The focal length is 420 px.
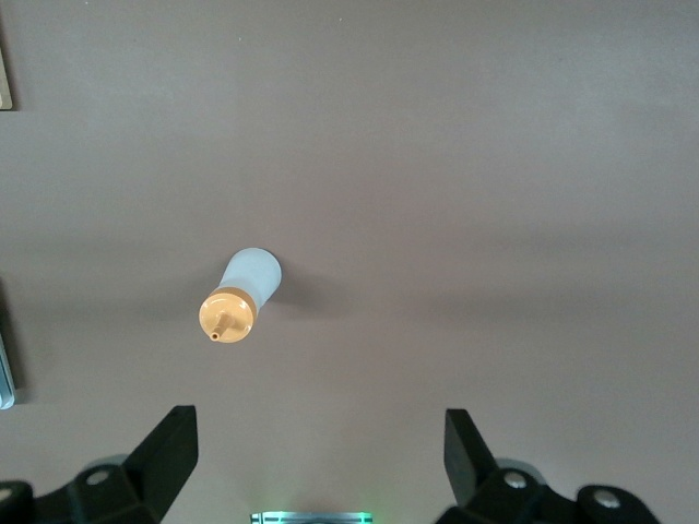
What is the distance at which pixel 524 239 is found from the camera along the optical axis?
55.6cm

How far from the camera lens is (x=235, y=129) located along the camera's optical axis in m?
0.516

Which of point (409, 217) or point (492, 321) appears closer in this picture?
point (409, 217)

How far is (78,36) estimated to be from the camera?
0.487 meters

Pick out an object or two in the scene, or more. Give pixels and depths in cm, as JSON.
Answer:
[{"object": "sauce", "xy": [243, 295], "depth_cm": 41.8}]

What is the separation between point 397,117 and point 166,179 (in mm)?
299

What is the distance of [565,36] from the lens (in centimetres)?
49.0

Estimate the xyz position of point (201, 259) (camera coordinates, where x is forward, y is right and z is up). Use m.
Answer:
(0.561, -0.200, 0.006)

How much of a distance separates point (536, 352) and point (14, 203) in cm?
73.0

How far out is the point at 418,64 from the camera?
49.8cm

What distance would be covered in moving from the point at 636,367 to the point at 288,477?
547mm

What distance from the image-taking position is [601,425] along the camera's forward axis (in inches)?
25.03

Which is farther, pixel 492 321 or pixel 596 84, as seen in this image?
pixel 492 321

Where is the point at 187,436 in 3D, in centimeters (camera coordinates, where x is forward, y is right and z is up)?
(14.4, -5.7, -5.9)

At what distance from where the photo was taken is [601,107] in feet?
1.678

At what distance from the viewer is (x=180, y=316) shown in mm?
583

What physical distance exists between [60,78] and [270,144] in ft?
0.848
